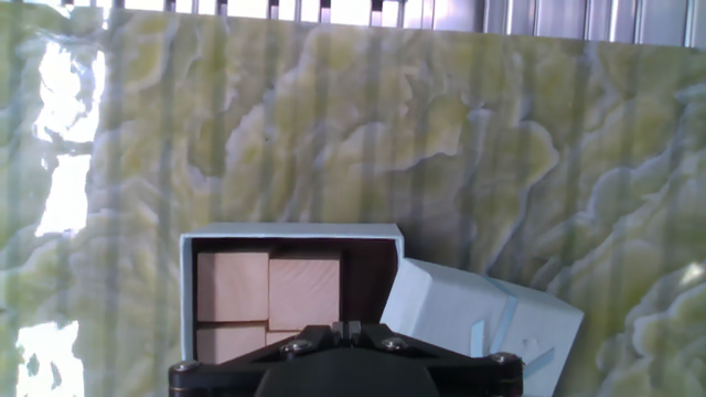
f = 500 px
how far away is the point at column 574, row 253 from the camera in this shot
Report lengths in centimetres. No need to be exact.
Roughly 39 centimetres from the viewpoint.

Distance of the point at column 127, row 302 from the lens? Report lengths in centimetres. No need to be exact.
Estimated at 39 centimetres.

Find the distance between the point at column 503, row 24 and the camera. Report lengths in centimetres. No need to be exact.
It's about 38 centimetres away.

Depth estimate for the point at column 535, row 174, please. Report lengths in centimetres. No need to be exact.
It's roughly 38 centimetres from the lens.

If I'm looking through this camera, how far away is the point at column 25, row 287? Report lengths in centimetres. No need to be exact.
Roughly 39 centimetres from the viewpoint.

